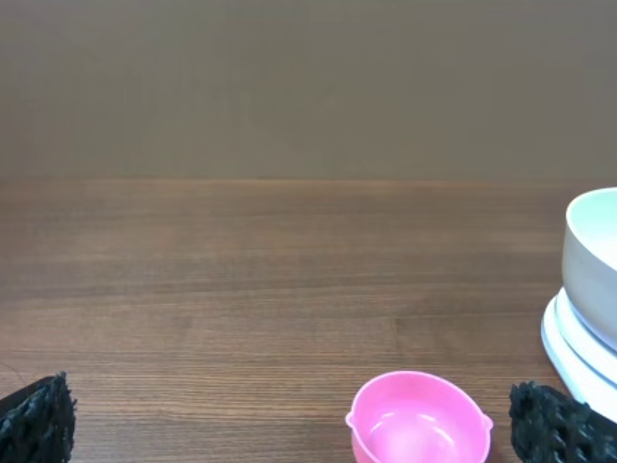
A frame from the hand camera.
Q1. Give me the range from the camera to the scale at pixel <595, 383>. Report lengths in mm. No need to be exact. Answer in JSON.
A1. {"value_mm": 293}

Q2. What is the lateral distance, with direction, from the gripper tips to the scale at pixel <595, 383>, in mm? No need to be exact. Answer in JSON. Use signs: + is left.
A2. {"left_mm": -183}

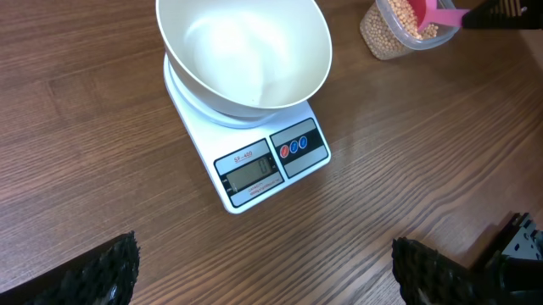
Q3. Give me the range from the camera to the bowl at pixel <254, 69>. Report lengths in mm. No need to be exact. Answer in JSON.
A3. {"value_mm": 314}

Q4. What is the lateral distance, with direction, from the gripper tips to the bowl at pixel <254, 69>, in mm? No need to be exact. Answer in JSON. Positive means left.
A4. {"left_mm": 20}

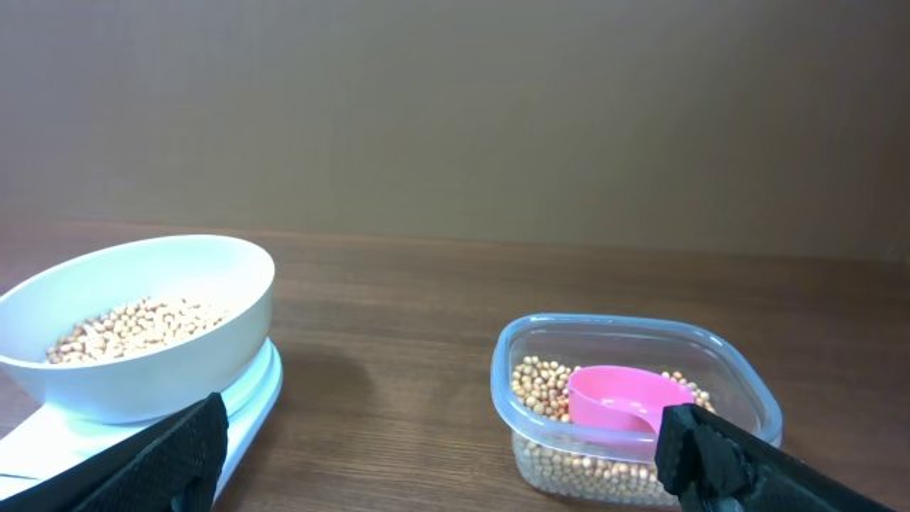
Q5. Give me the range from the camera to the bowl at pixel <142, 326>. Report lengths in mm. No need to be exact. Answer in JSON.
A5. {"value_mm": 343}

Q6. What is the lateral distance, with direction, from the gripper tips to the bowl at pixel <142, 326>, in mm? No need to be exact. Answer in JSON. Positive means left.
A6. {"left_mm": 232}

